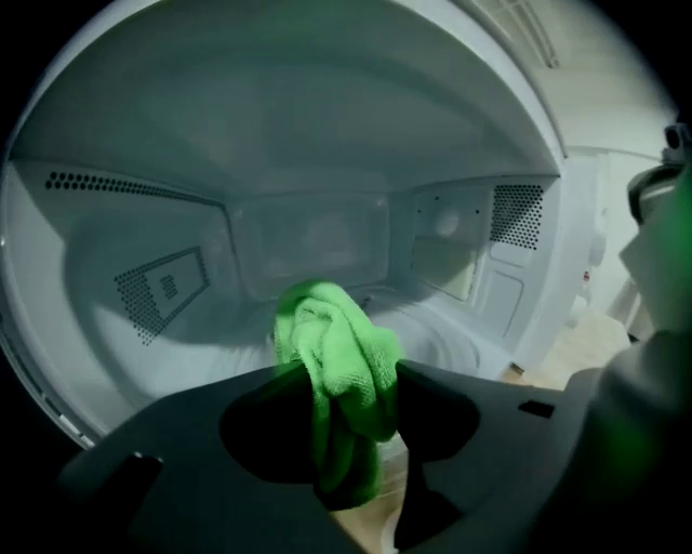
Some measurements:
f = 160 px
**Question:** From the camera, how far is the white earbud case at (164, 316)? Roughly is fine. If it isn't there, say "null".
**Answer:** null

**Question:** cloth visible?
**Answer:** yes

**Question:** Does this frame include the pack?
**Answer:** no

